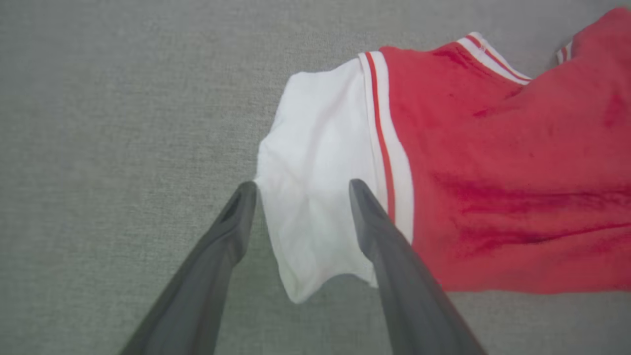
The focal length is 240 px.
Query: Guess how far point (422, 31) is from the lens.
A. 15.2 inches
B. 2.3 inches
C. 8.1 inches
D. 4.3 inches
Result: C.
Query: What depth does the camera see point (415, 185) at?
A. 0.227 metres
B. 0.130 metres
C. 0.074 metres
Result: B.
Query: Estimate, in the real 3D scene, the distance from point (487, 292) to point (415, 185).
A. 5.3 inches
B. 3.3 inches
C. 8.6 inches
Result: B.
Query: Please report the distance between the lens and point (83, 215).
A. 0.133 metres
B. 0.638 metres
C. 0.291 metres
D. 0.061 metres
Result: A.
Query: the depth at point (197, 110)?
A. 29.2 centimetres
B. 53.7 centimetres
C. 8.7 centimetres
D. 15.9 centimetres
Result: D.
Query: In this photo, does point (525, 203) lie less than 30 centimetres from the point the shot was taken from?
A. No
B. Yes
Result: B.
